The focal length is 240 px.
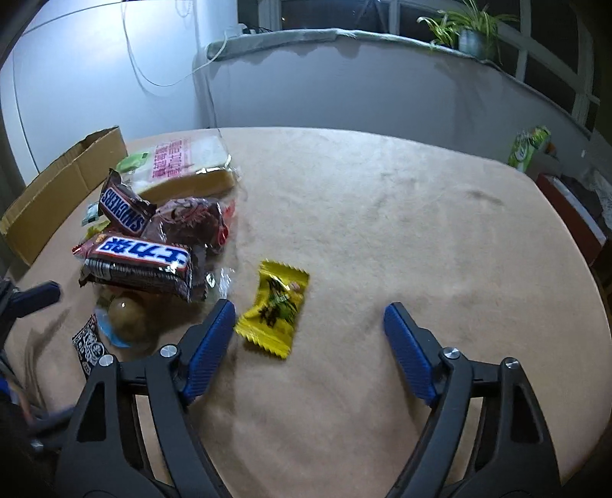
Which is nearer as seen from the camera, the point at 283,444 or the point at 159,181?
the point at 283,444

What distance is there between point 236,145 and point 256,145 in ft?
0.092

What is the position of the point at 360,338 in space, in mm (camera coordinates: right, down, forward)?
(27, 48, 110)

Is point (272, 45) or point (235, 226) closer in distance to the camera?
point (235, 226)

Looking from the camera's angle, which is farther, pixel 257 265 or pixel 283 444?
pixel 257 265

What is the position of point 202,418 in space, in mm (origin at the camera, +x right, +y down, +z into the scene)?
(-49, 82, 79)

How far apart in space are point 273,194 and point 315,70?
1.927ft

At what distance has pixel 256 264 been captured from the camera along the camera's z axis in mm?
146

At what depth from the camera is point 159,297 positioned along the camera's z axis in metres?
0.118

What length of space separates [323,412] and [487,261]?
15.3 cm

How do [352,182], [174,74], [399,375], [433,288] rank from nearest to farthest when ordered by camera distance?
[399,375] < [433,288] < [352,182] < [174,74]

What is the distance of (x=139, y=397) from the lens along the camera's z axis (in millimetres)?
80

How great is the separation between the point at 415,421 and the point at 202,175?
0.741 ft

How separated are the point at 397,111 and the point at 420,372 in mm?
719

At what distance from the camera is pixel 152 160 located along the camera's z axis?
182 millimetres

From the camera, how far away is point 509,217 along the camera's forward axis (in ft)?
0.572

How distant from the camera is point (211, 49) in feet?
1.728

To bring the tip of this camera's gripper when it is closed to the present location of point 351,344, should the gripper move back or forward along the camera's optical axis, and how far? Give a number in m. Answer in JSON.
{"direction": "back", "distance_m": 0.021}

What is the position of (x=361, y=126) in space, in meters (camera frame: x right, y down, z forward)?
(0.168, -0.358, 0.652)

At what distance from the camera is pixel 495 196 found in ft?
0.657

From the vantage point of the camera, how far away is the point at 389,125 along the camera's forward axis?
24.72 inches

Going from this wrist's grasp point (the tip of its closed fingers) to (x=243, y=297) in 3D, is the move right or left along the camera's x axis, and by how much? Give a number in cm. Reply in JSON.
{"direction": "left", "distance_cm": 3.8}

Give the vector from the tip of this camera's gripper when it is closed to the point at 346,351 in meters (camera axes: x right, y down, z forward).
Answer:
(0.018, 0.017, -0.024)

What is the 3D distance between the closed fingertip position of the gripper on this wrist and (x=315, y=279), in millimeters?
18

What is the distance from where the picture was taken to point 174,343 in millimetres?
106

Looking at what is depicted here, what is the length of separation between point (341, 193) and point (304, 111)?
0.587 metres

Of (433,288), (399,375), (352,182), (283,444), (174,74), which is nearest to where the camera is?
(283,444)
